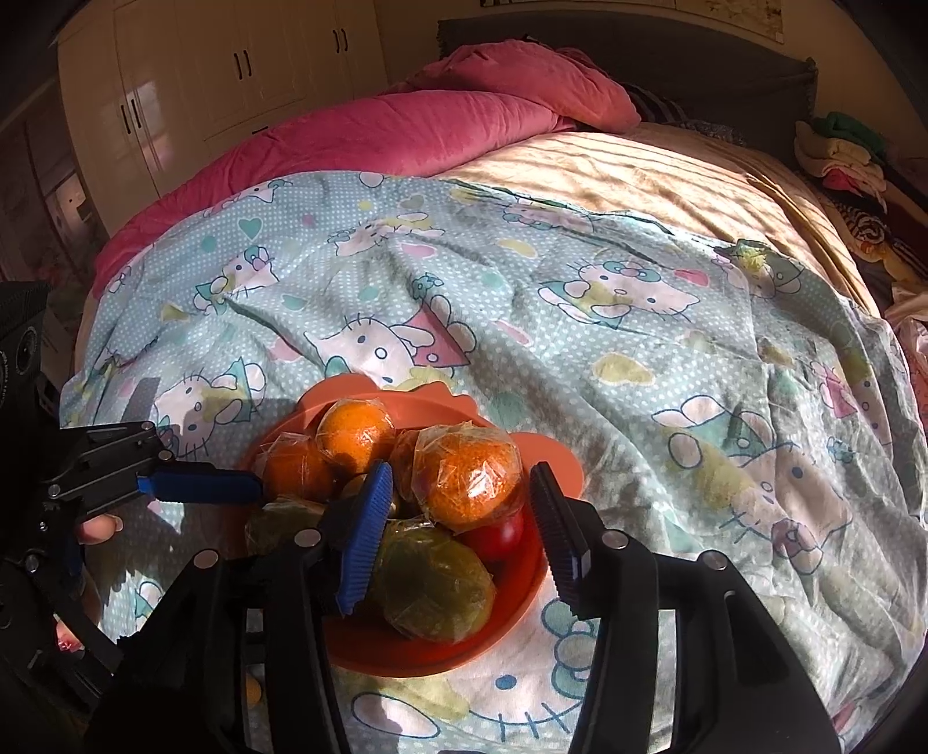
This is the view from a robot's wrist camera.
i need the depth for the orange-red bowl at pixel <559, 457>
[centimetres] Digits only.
15.2
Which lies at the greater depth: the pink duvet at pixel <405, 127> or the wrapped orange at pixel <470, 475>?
pink duvet
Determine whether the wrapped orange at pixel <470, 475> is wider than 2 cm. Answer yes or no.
Yes.
